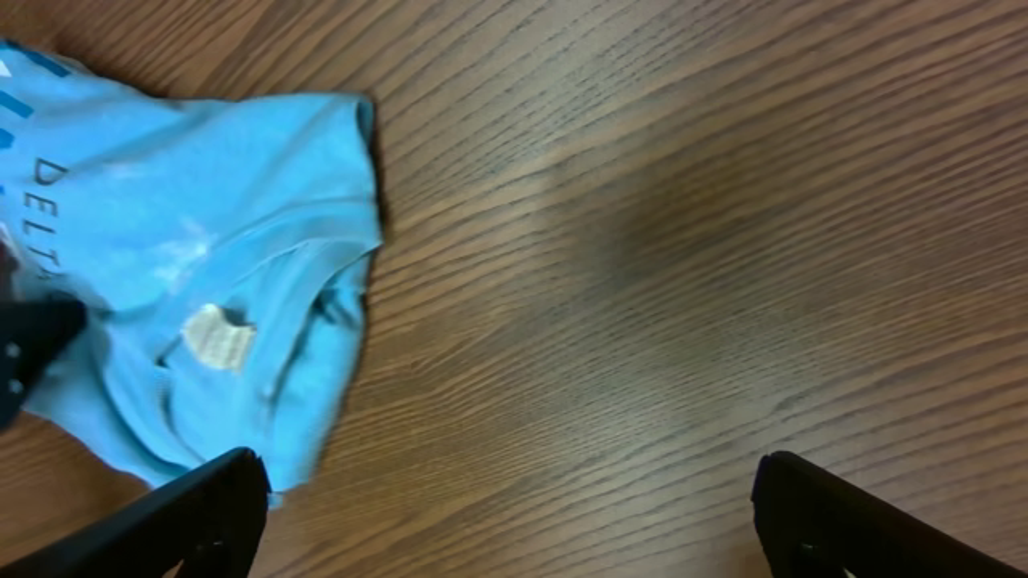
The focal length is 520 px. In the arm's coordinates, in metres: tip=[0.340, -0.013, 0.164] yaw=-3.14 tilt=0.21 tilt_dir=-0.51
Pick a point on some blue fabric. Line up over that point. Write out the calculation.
Blue fabric: pixel (187, 203)
Where the gripper would land: (575, 246)
Gap right in the picture ≈ -0.205 m
Gap up in the picture ≈ 0.015 m
Picture right, in the arm's axes = (cos(yaw), sin(yaw)) = (cos(-3.14), sin(-3.14)) = (-1.000, -0.002)
Picture up, in the arm's axes = (-sin(yaw), cos(yaw)) = (0.002, -1.000)
Move = gap right * picture right + gap up * picture up = -0.205 * (-1.000, -0.002) + 0.015 * (0.002, -1.000) = (0.205, -0.015) m
New position = tip + move = (0.340, -0.013) + (0.205, -0.015) = (0.545, -0.028) m
Length of the move = sqrt(0.205^2 + (-0.015)^2) = 0.206 m
Lined up to begin with (within 0.02 m)? 0.206 >= 0.02, so no
